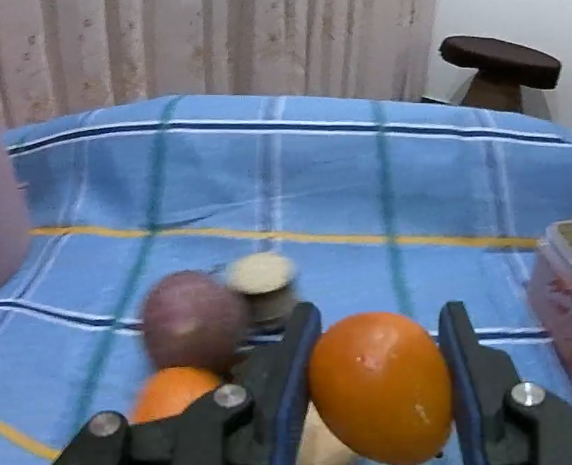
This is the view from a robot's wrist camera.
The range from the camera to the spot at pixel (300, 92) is 145.2 cm.
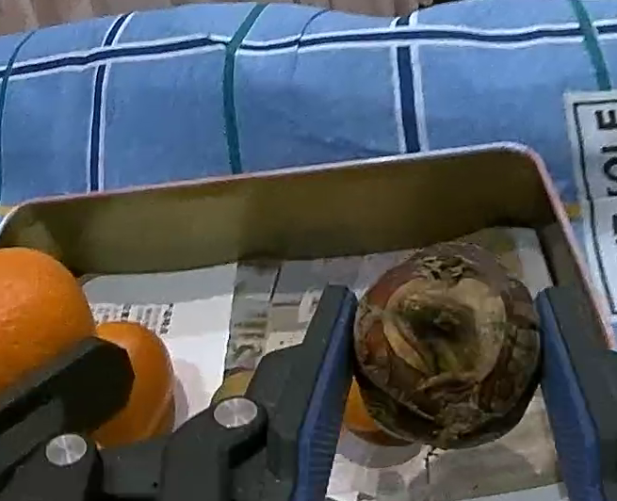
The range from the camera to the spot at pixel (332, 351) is 10.2 cm.
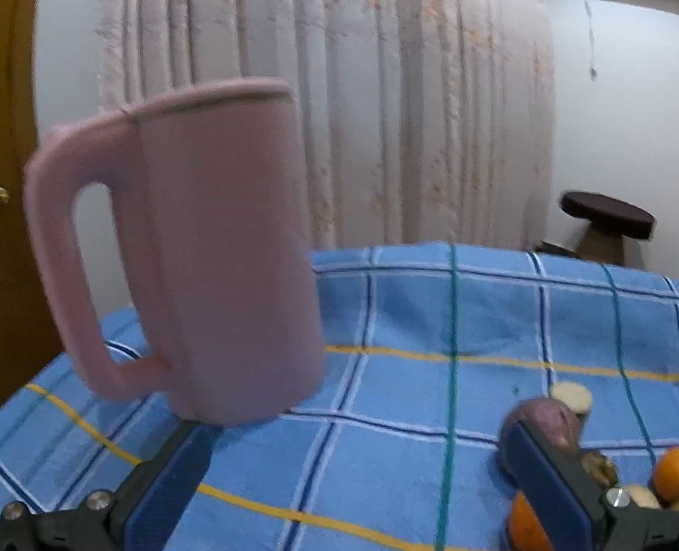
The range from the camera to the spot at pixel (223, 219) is 18.1 cm.
